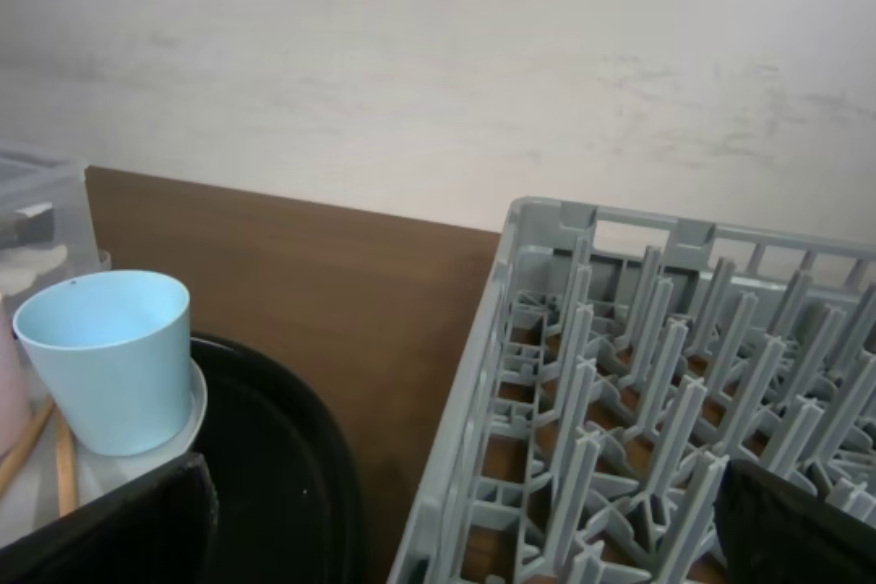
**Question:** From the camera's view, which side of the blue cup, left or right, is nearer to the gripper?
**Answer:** right

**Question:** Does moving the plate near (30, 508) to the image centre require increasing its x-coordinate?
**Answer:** yes

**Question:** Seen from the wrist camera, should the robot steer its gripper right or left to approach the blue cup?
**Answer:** left

